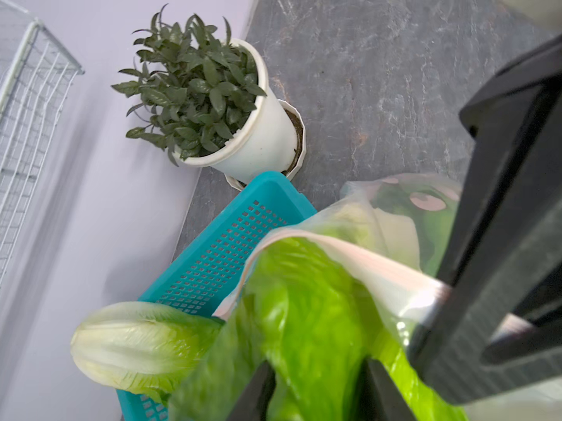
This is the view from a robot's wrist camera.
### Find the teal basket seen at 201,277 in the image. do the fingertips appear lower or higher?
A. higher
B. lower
B. lower

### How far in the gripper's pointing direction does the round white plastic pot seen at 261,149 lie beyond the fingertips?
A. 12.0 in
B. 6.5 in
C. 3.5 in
A. 12.0 in

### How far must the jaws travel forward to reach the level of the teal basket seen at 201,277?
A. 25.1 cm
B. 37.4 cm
A. 25.1 cm

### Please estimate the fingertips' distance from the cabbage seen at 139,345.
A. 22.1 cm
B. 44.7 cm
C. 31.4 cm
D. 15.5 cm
C. 31.4 cm

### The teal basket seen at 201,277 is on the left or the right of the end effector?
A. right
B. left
B. left

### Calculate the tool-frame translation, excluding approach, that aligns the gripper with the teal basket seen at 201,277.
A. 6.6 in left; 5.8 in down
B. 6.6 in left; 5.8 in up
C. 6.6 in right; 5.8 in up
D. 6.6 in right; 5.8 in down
A. 6.6 in left; 5.8 in down

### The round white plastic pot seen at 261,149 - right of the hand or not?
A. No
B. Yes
A. No

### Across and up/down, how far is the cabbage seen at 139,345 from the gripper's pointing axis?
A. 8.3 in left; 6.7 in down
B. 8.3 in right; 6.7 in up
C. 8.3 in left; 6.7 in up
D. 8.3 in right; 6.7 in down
A. 8.3 in left; 6.7 in down

